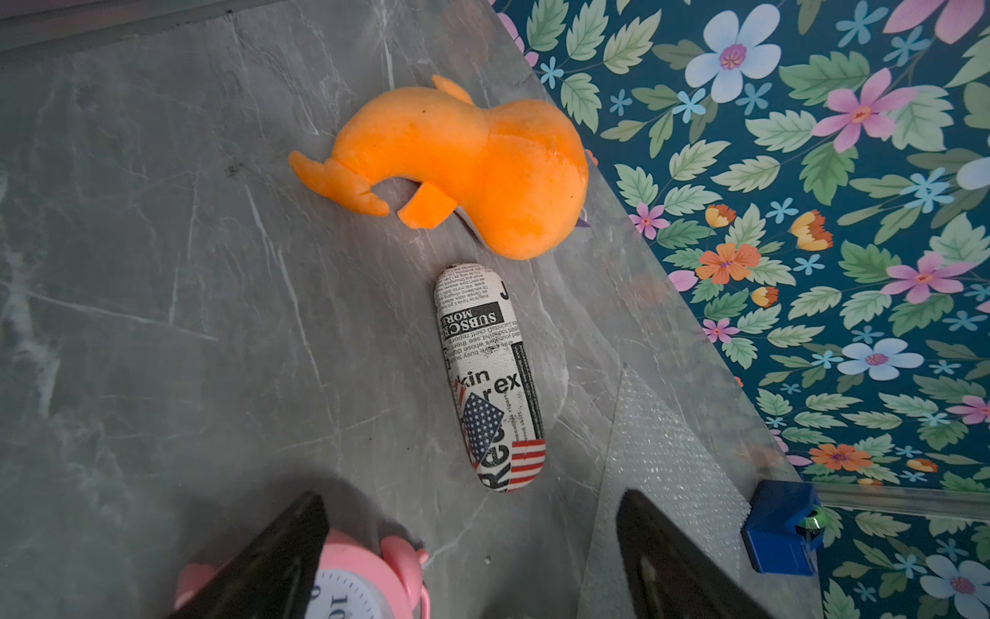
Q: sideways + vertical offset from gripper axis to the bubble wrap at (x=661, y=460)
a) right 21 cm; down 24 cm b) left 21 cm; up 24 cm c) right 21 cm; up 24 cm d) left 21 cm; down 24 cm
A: a
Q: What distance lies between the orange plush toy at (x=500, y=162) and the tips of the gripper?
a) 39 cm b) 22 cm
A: b
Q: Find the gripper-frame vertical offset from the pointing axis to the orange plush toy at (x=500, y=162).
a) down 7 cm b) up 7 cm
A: b
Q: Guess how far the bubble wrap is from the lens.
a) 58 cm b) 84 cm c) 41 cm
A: c
